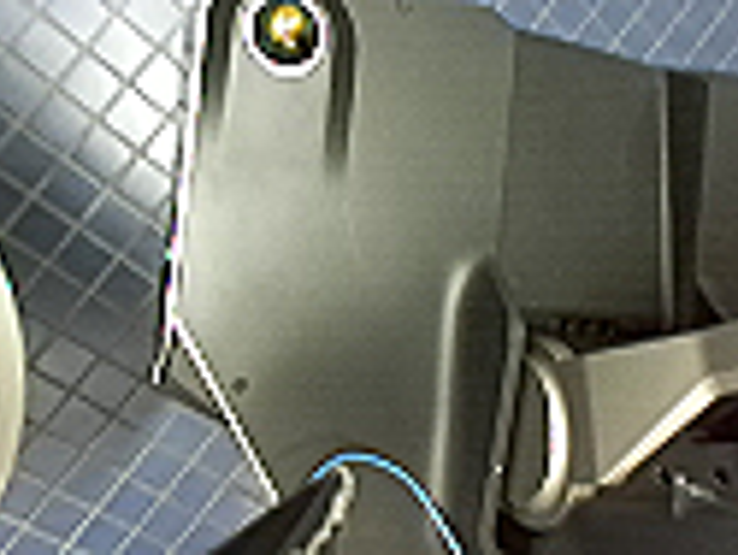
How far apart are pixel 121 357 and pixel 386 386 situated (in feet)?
1.30

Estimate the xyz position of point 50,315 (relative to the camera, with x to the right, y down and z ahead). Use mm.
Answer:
(-351, 43, 608)

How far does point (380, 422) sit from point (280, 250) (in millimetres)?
136

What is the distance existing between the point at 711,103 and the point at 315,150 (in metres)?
0.34

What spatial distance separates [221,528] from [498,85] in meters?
0.61

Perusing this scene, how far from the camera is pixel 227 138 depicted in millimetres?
350

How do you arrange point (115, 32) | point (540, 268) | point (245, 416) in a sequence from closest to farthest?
point (245, 416) → point (540, 268) → point (115, 32)

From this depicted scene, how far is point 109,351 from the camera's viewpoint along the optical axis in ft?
2.05

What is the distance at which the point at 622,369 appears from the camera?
283 mm

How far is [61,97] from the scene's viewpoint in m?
0.58

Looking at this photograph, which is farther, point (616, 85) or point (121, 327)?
point (121, 327)

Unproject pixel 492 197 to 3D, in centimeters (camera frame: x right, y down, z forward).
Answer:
(9.3, -6.0, 39.1)

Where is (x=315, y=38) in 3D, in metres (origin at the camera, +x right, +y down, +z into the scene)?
(-0.034, -0.156, 0.351)

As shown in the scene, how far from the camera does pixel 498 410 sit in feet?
1.14

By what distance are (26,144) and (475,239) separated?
49.1cm

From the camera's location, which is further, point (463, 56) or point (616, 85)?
point (616, 85)

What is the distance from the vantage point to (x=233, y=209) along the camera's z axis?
0.35 m

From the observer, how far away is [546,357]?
0.34 m

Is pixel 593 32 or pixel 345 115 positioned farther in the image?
pixel 593 32

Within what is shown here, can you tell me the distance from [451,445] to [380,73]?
0.27 metres

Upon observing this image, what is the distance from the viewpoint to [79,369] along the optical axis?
2.037 ft

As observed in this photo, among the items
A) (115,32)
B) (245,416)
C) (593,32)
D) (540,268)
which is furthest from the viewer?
(593,32)

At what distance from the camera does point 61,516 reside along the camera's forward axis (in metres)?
0.64
